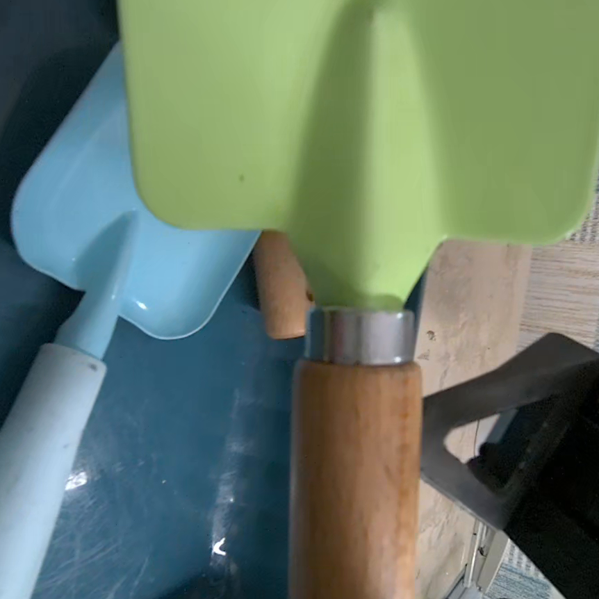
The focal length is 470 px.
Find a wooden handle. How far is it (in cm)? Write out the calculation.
Location: (355, 405)
Opposite edges: (290, 568), (415, 572)
Size in pixels = √((415 − 290)² + (572 − 568)²) = 125 px
Real size ≈ 2.1 cm
Distance = focal length × real size ÷ size in pixels = 470 × 2.1 ÷ 125 = 7.9 cm
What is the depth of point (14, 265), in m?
0.13
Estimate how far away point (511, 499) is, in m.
0.16
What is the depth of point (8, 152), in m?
0.12
